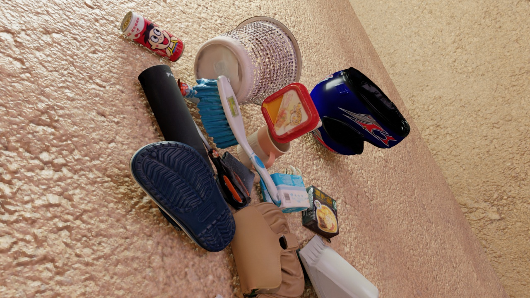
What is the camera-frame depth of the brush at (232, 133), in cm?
82.6
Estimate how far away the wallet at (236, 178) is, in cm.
85.0
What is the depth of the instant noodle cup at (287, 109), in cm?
88.2
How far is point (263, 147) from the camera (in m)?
0.865
